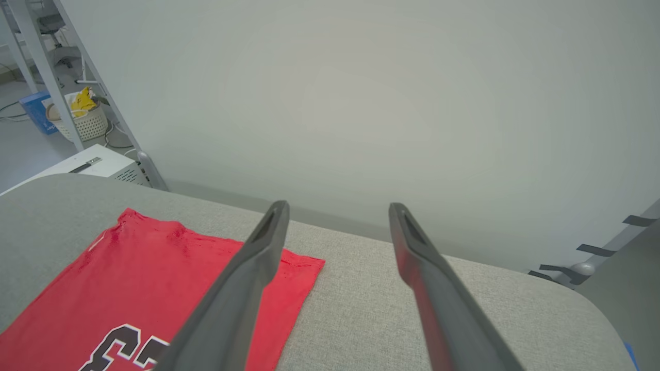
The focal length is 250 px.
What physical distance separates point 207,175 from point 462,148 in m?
0.65

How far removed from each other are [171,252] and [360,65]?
15.63 inches

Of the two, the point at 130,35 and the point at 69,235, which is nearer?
the point at 69,235

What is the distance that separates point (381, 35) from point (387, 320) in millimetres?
384

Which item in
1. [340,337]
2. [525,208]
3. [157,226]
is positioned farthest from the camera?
[525,208]

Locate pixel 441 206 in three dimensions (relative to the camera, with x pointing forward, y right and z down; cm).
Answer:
(51.8, 23.0, 4.6)

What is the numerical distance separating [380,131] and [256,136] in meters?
0.28

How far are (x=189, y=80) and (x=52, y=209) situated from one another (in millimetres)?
339

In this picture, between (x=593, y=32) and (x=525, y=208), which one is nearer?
(x=593, y=32)

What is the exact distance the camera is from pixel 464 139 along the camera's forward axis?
419 millimetres

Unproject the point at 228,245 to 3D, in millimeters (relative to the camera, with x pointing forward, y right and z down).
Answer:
(370, -148, 90)

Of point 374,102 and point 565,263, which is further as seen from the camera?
point 565,263

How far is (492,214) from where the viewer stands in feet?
1.61

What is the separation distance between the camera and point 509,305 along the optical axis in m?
0.33

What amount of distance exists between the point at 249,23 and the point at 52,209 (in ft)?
1.51

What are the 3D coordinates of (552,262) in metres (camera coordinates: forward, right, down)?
(0.515, 0.470, 0.165)

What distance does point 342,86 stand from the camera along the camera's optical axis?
0.43 meters

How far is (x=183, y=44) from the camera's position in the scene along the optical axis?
1.576 feet

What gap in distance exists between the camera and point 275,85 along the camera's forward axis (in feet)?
1.54

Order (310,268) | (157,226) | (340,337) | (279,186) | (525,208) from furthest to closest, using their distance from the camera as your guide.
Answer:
(279,186), (525,208), (157,226), (310,268), (340,337)

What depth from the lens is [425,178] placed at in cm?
49.0

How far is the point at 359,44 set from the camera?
38.2cm

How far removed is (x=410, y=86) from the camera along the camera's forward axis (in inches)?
15.56
